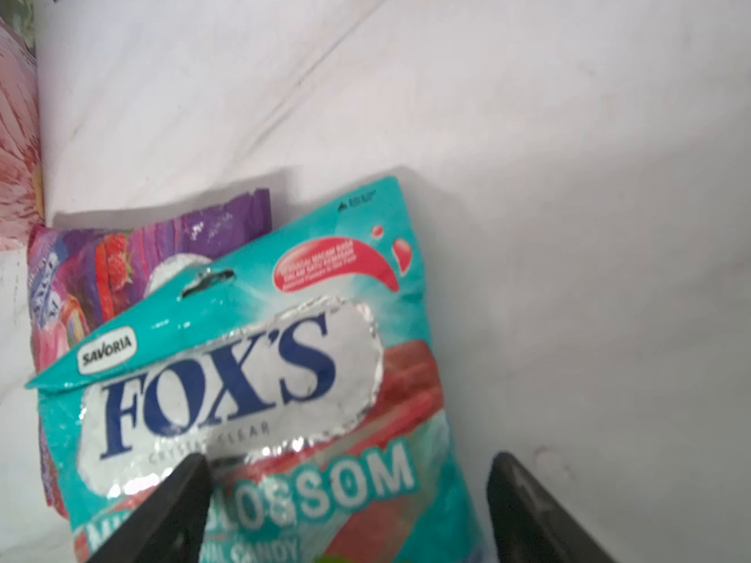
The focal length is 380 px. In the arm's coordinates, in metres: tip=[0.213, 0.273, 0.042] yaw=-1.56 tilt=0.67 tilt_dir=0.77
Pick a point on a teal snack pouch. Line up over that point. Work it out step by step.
Teal snack pouch: pixel (270, 366)
Where the gripper would land: (341, 475)
Offset right in the image: about -0.019 m
Offset up in the image: about 0.024 m
Image right, in the arm's axes = (cos(yaw), sin(yaw)) = (cos(-1.56), sin(-1.56)) = (0.011, -1.000)
Image up, in the arm's axes = (-sin(yaw), cos(yaw)) = (1.000, 0.011)
Move = offset right * image right + offset up * image up = -0.019 * (0.011, -1.000) + 0.024 * (1.000, 0.011) = (0.024, 0.019) m
New position = tip + move = (0.213, 0.273) + (0.024, 0.019) = (0.237, 0.292) m
Distance to move = sqrt(0.024^2 + 0.019^2) = 0.031 m
Lined up before moving (within 0.02 m)? 0.031 >= 0.02, so no
